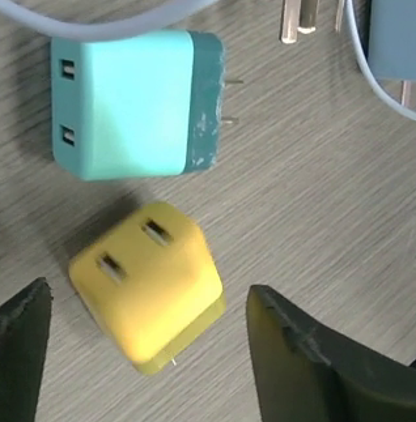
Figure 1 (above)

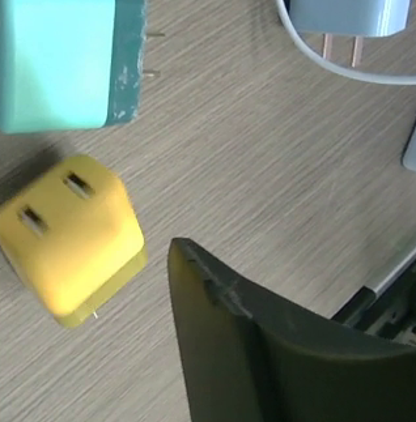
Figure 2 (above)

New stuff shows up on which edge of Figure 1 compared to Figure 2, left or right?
left
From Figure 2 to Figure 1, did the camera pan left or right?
left
